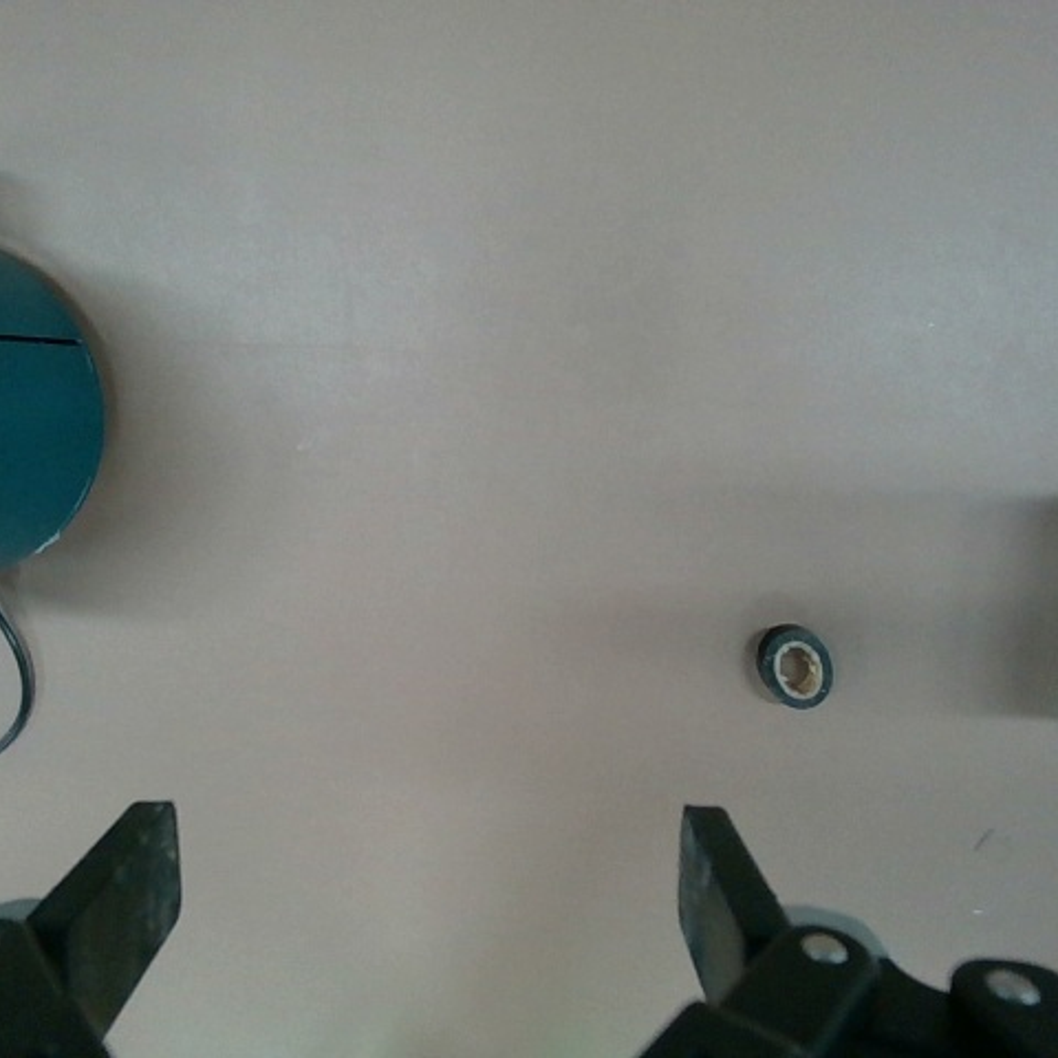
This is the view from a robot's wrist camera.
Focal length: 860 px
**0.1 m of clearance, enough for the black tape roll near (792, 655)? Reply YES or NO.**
YES

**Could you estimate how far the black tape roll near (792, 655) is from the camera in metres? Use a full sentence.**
Relative to the camera, the black tape roll near (792, 655) sits at a depth of 0.594 m.

